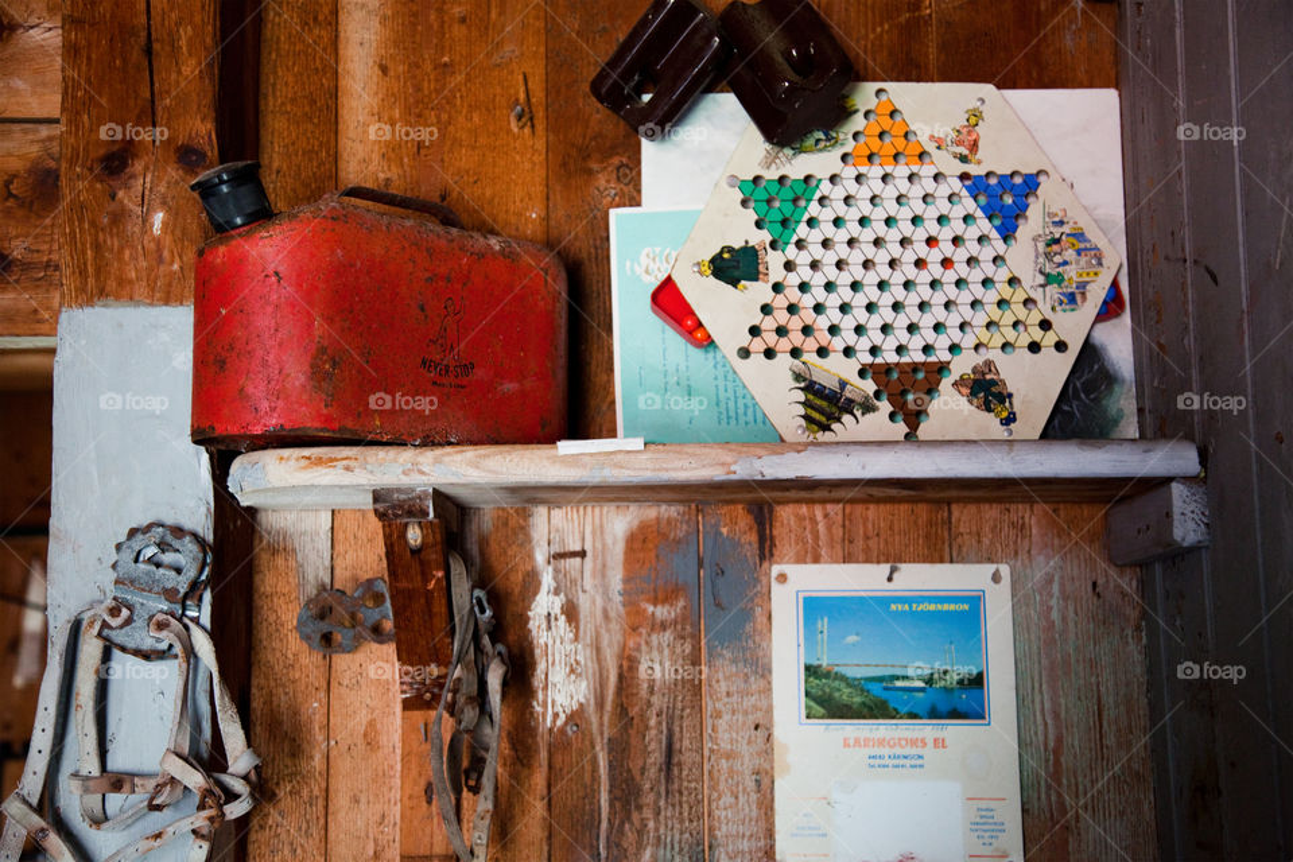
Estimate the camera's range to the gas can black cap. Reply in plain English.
922 mm.
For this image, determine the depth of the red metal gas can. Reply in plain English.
That's 900 mm.
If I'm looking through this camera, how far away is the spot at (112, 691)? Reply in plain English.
It's about 984 mm away.
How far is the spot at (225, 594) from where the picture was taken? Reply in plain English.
Approximately 1004 mm.
